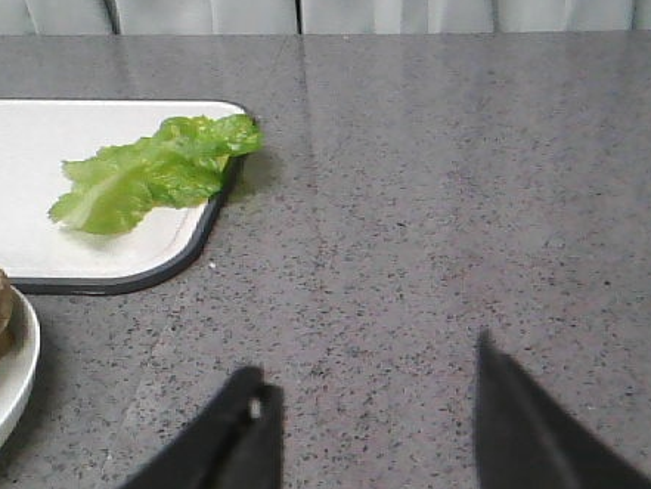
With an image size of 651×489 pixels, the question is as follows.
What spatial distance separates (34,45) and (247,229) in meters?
0.43

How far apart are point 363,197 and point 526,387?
388 mm

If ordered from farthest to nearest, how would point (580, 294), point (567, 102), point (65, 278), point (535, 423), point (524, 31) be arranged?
point (524, 31)
point (567, 102)
point (65, 278)
point (580, 294)
point (535, 423)

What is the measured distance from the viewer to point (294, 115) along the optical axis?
593 mm

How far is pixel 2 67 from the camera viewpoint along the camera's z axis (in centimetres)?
70.8

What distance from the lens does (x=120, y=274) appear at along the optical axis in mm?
416

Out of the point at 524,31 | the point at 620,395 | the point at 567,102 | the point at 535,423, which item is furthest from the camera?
the point at 524,31

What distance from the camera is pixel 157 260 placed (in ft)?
1.39

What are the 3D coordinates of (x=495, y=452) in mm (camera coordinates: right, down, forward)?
(24, 29, 102)

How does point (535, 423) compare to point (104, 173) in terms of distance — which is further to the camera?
point (104, 173)

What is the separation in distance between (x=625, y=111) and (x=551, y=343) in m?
0.29

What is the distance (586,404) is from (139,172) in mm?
308

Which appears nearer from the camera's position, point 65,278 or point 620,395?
point 620,395

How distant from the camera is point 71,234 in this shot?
454 mm

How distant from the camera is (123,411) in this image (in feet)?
1.12

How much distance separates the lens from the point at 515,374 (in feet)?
0.34

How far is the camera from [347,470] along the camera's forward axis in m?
0.31

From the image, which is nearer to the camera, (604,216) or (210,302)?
(210,302)

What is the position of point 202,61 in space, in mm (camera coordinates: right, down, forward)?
(-118, -177, 702)

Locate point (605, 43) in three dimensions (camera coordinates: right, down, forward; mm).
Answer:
(274, -196, 695)

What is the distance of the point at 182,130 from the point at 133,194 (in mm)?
78

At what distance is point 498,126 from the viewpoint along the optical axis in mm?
561

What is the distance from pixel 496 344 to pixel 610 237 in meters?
0.12
